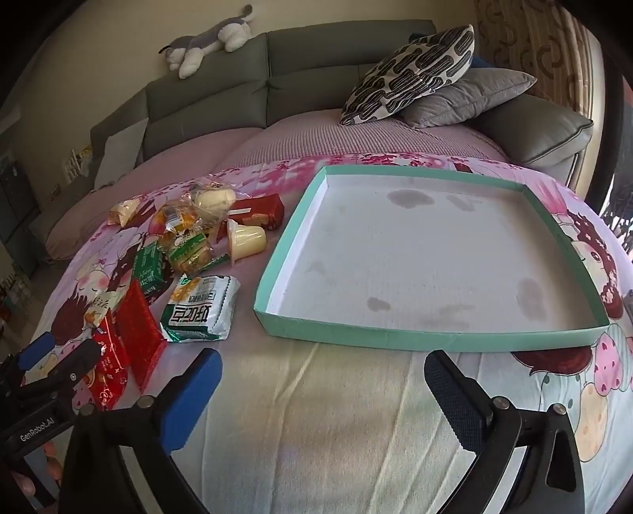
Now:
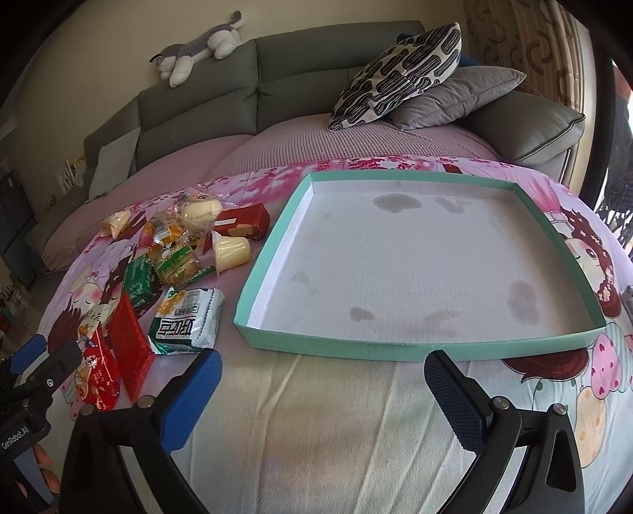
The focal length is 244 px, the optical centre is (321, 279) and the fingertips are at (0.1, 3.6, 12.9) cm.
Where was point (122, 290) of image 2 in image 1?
[132, 277]
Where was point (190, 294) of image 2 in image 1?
[206, 281]
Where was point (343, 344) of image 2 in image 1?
[363, 331]
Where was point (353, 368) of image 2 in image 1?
[371, 356]
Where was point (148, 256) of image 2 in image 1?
[159, 244]
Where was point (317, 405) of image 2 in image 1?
[335, 393]
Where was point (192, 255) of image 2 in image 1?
[206, 243]
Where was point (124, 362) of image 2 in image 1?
[133, 349]
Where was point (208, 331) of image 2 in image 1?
[224, 319]
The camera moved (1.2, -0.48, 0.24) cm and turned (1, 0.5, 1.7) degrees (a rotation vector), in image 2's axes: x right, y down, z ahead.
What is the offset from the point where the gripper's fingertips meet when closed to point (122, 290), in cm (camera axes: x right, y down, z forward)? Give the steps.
Same point in image 1: (132, 277)
Lens distortion: too large to triangulate
Depth by eye ≈ 21.5 cm
Right of the camera ≈ -23.2 cm
Down from the camera ≈ 1.3 cm
Offset = (right, down, depth) − fingertips = (-23.2, 1.3, 21.5) − (0.1, 3.6, 12.9) = (-23.3, -2.3, 8.6) cm
Between the fingers? no
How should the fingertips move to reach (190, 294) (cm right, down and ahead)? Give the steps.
Same point in image 1: (206, 281)
Lens distortion: too large to triangulate
Depth by eye ≈ 18.2 cm
Right of the camera ≈ -10.8 cm
Down from the camera ≈ 1.3 cm
Offset = (right, down, depth) − fingertips = (-10.8, 1.3, 18.2) − (0.1, 3.6, 12.9) = (-10.9, -2.3, 5.3) cm
Between the fingers? no
